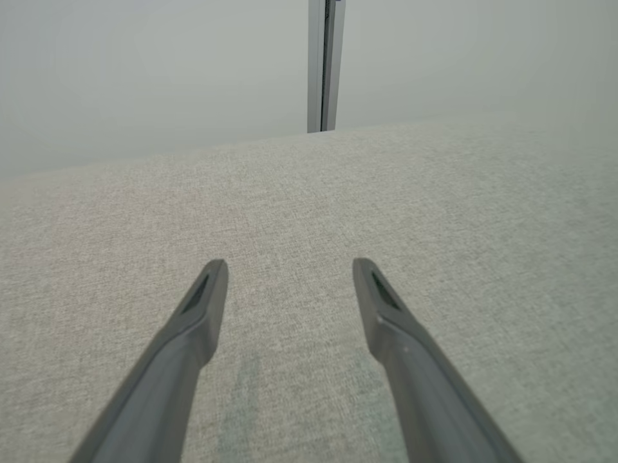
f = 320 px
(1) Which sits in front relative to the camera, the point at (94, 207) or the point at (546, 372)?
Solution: The point at (546, 372).
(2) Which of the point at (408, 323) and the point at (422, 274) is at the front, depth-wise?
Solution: The point at (408, 323).
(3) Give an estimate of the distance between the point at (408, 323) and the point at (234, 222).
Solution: Approx. 14.8 cm.
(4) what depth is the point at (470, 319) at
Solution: Approx. 14.9 cm.
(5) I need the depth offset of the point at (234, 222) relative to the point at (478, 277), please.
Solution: Approx. 3.4 cm.
